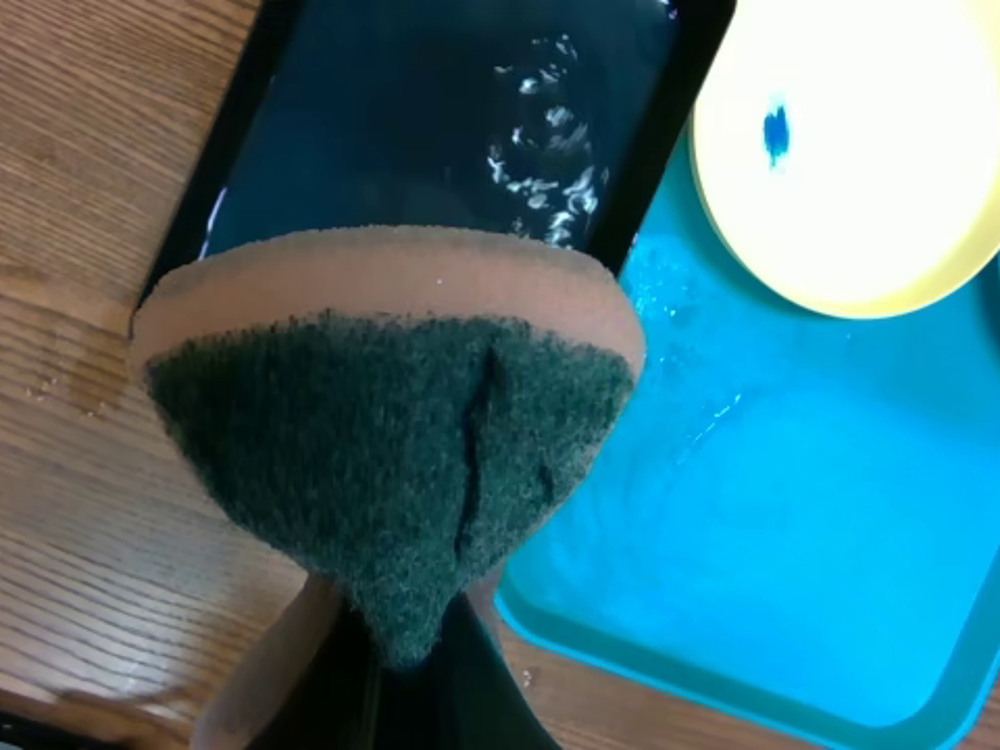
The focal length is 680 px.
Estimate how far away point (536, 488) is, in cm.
7.7
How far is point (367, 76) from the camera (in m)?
0.315
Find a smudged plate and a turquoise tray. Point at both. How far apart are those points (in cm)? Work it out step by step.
Smudged plate: pixel (871, 107), depth: about 34.3 cm
Turquoise tray: pixel (784, 565), depth: about 36.6 cm
Offset across the image: about 24.3 cm
Depth offset = 36.6 - 34.3 = 2.3 cm
Distance = sqrt(offset across the image^2 + depth offset^2) = sqrt(24.3^2 + 2.3^2) = 24.4 cm
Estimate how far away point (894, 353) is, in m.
0.363
